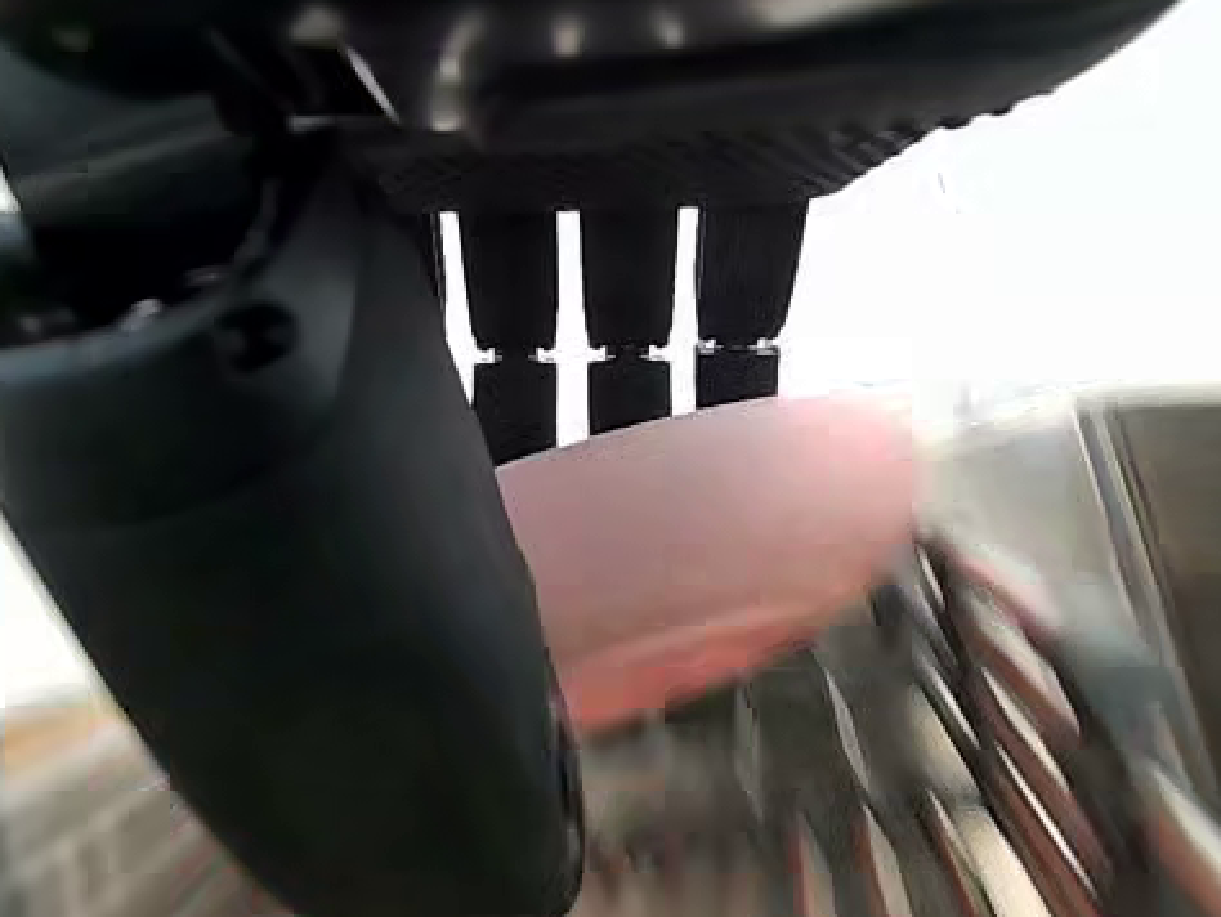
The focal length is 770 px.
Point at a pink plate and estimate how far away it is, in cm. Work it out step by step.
Pixel: (727, 539)
Edge pixels: (692, 417), (766, 659)
Apparent span = √((766 - 692)² + (659 - 417)²) = 253 px
Actual span ≈ 3.2 cm
Depth = focal length × actual span / apparent span = 770 × 3.2 / 253 = 9.7 cm
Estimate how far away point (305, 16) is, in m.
0.047
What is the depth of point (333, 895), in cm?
6.9
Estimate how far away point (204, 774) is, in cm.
6.0
